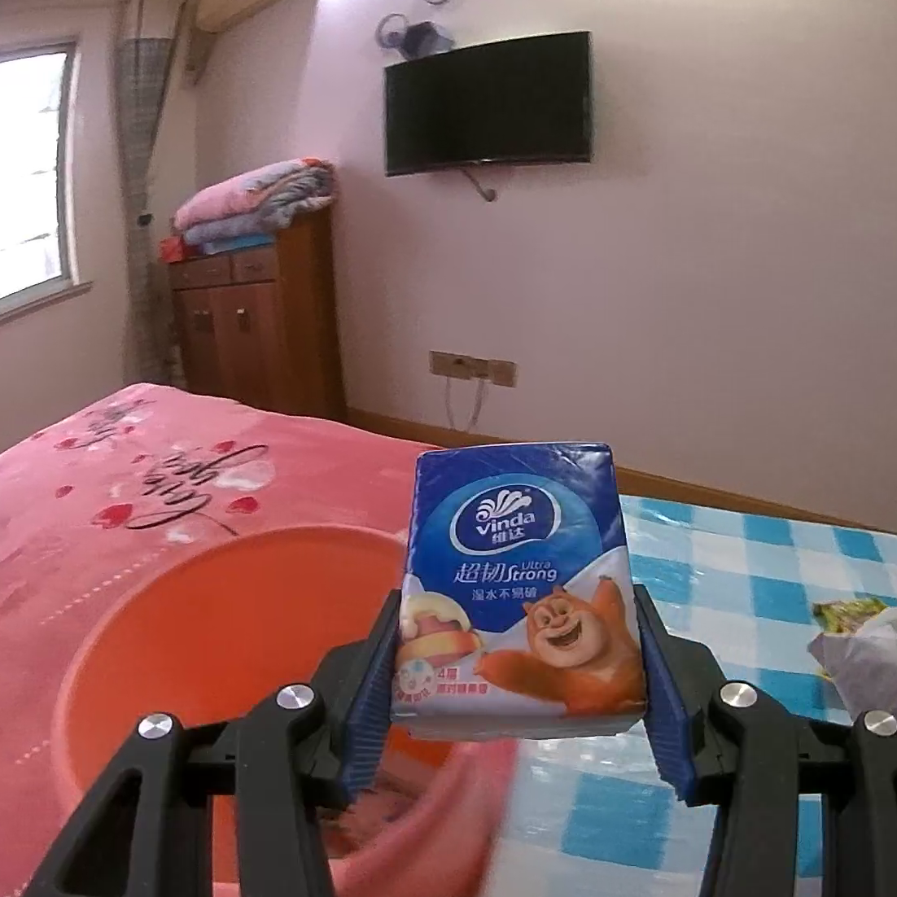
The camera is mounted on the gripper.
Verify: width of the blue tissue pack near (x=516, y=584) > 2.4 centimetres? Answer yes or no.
Yes.
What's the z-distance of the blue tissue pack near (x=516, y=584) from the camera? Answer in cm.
10.6 centimetres from the camera.
